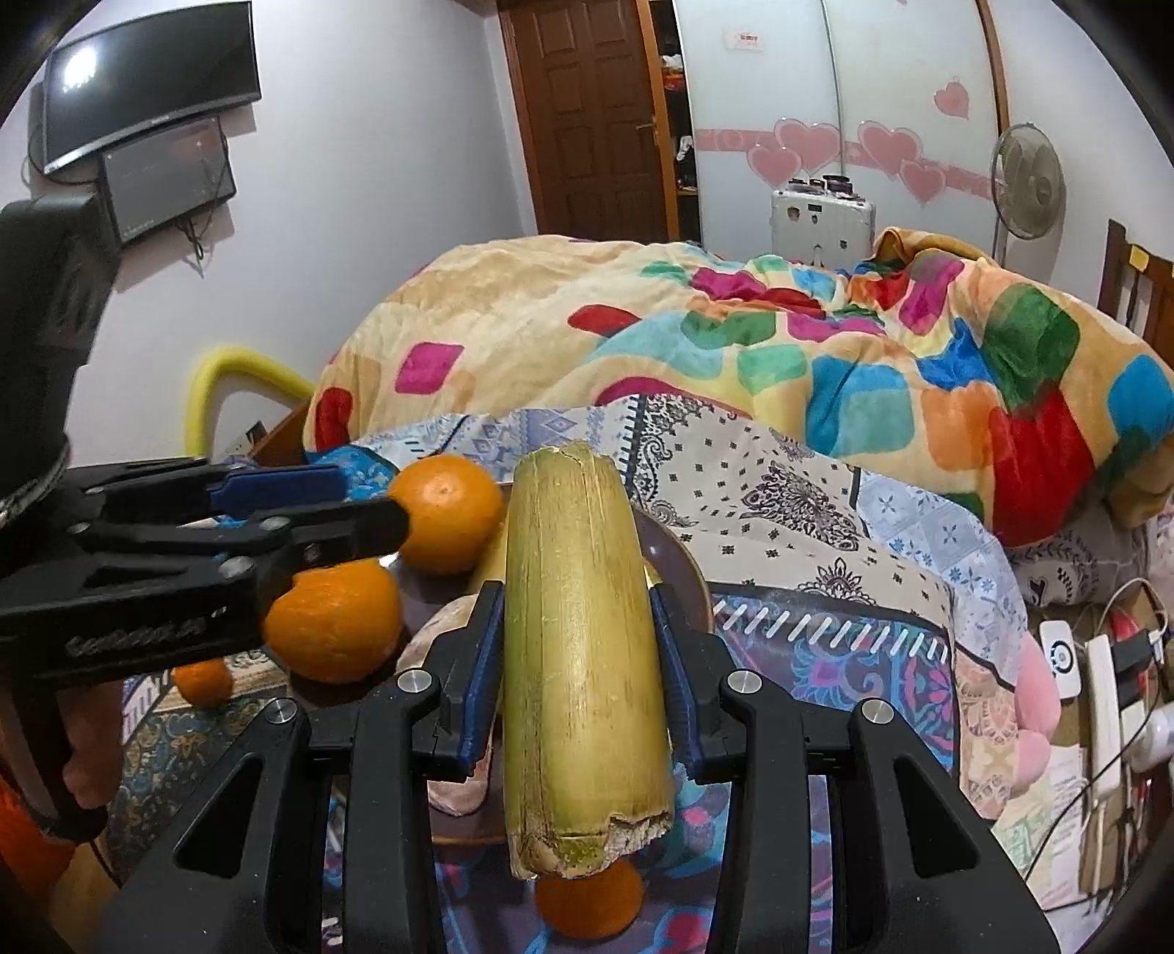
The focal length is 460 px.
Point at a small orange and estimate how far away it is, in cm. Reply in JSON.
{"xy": [454, 505], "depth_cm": 21.1}
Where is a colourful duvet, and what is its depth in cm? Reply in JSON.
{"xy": [927, 385], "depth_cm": 36.7}
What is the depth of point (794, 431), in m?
0.380
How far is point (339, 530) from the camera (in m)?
0.114
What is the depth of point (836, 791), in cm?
5.9
